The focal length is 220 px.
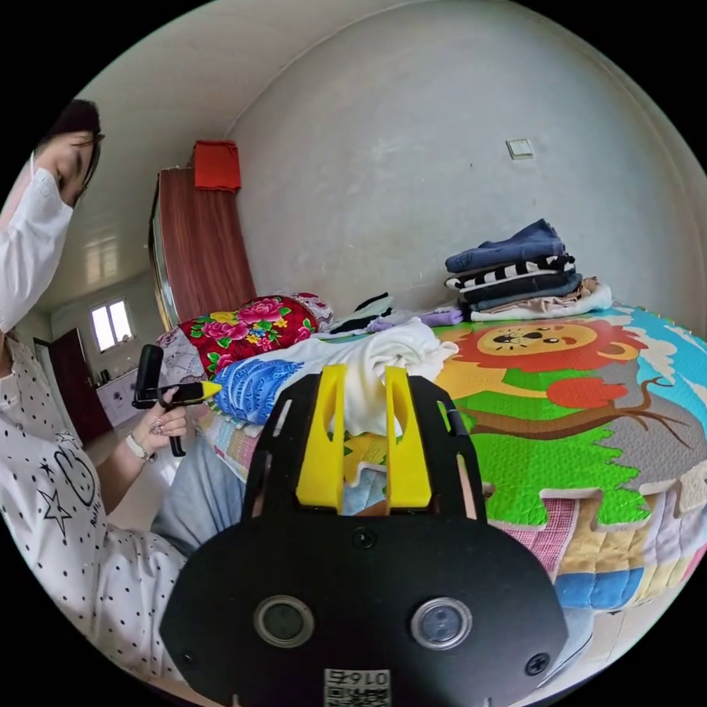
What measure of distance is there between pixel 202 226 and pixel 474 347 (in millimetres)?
2493

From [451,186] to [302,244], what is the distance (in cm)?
121.0

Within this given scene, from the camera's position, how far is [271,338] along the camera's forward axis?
50.04 inches

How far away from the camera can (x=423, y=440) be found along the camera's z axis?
0.073 metres

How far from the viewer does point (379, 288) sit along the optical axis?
4.812 ft

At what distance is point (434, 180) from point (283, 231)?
4.345 feet

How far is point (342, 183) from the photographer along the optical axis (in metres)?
1.322

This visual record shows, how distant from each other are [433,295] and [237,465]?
4.230 ft

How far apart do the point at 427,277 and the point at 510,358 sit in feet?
3.343

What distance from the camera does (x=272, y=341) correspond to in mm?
1263

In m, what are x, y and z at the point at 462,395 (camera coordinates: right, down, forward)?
(0.163, 0.061, 0.302)

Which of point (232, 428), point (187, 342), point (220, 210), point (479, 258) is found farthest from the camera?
point (220, 210)

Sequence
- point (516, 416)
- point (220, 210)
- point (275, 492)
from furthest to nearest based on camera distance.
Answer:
point (220, 210)
point (516, 416)
point (275, 492)

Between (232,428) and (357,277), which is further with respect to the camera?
(357,277)

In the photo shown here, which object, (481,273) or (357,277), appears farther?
(357,277)

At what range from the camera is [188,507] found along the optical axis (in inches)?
15.92

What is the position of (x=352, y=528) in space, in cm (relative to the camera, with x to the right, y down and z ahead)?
(-0.1, 4.3, 4.4)

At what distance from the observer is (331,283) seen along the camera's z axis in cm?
167.6

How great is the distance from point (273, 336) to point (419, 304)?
3.046 feet

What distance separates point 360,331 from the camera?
1199 millimetres

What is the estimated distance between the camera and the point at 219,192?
70.26 inches

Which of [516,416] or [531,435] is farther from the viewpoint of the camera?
[516,416]

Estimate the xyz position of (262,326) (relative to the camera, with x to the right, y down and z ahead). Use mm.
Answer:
(-567, -175, 1319)
